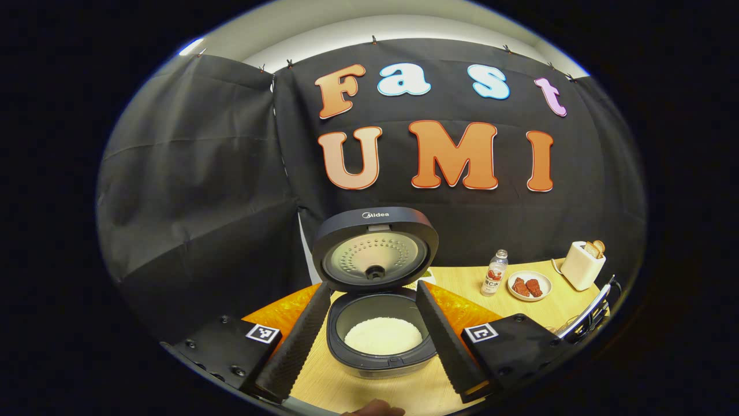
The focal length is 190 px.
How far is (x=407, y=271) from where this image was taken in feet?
1.242

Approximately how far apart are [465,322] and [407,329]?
403 millimetres

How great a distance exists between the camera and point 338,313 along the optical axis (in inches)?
13.79

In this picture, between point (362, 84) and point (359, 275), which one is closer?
point (359, 275)

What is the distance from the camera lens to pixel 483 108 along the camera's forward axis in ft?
1.807

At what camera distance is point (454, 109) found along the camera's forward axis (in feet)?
1.961

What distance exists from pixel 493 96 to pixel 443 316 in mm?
905

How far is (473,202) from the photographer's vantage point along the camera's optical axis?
686 millimetres

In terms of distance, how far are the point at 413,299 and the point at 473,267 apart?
487 mm

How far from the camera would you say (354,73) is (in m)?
0.682

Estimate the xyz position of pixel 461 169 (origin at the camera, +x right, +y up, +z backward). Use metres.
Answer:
(0.365, 0.194, -0.663)

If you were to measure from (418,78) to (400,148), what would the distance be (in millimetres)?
399

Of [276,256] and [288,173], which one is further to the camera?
[288,173]

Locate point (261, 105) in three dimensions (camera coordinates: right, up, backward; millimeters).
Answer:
(-637, 697, -760)

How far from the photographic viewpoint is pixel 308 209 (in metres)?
1.048

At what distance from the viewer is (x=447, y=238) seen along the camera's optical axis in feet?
2.512

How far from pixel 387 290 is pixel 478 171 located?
0.610 metres

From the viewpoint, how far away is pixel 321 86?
0.759 m

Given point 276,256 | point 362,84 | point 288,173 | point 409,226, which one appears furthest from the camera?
point 288,173

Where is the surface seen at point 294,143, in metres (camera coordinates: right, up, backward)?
(-0.440, 0.444, -0.925)

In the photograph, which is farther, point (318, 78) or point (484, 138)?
point (318, 78)

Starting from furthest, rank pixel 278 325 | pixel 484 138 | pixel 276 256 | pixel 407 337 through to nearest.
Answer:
1. pixel 276 256
2. pixel 484 138
3. pixel 407 337
4. pixel 278 325

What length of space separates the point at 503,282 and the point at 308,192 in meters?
1.093
